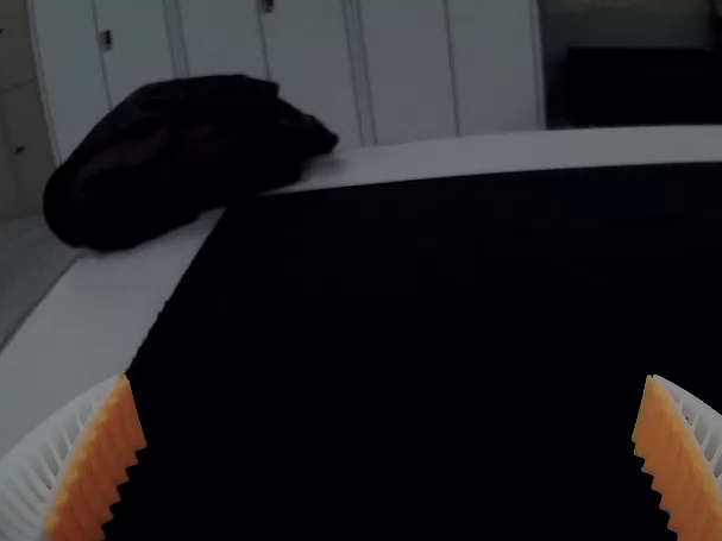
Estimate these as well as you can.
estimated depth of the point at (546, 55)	3.78 meters
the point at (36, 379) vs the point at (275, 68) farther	the point at (275, 68)
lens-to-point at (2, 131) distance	3.66 meters
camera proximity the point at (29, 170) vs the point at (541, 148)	the point at (541, 148)
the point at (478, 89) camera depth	3.47 meters
